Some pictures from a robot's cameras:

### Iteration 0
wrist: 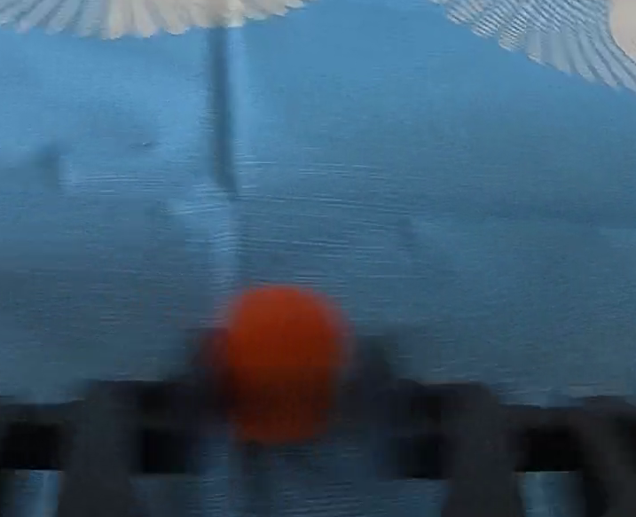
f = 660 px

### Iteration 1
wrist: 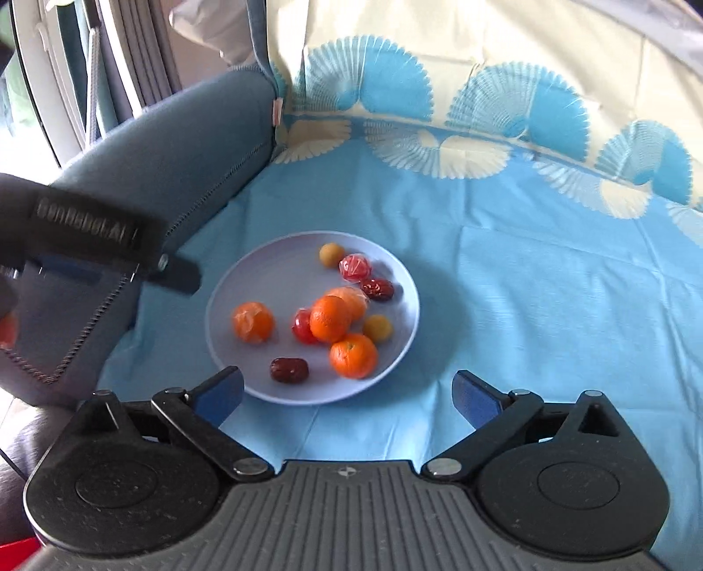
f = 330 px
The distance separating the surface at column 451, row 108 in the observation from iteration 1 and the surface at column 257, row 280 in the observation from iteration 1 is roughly 44.6 cm.
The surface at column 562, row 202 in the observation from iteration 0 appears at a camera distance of 24.1 cm.
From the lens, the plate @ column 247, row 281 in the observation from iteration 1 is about 33.4 cm away.
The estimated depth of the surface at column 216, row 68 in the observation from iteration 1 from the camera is 73.9 cm.
